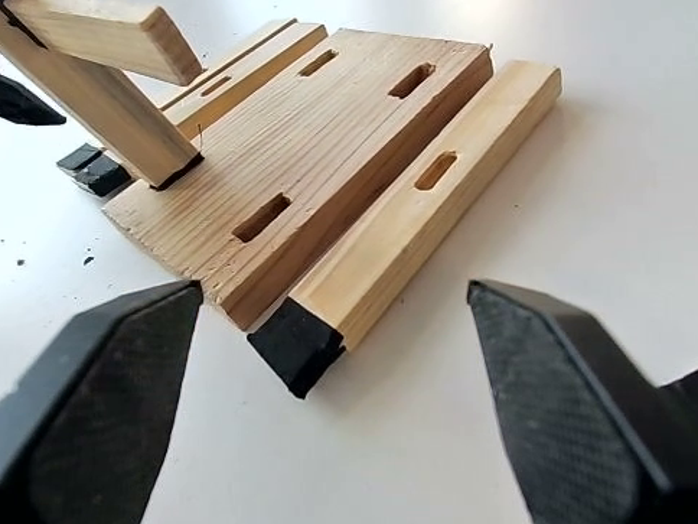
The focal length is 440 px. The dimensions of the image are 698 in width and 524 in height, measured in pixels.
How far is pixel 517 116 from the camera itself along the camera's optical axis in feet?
0.682

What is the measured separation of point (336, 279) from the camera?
17.3 cm

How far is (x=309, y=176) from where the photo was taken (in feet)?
0.708

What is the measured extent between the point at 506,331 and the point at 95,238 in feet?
0.895

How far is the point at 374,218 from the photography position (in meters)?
0.189

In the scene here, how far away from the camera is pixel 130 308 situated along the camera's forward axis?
2.98 inches

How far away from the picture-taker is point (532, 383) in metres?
0.072

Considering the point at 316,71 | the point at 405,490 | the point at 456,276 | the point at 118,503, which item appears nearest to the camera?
the point at 118,503

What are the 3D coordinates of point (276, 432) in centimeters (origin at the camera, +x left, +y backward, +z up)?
(2.7, -16.1, -6.3)

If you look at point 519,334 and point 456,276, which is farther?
point 456,276

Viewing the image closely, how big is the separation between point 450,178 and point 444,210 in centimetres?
1.6

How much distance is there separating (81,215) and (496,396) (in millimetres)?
300

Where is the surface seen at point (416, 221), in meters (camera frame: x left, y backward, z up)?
(-0.028, -0.181, 0.017)

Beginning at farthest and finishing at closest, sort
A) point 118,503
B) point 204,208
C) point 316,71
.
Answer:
point 316,71 → point 204,208 → point 118,503

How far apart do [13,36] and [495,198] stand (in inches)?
9.08

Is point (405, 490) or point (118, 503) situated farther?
point (405, 490)

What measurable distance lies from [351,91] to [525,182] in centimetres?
11.4

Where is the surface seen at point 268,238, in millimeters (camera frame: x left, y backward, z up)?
(36, -196, 10)

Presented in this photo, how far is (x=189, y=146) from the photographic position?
0.253 meters

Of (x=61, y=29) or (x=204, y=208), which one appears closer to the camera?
(x=61, y=29)

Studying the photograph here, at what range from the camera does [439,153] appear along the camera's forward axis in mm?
206

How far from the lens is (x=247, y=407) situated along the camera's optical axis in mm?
171

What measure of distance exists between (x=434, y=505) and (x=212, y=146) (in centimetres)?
22.1
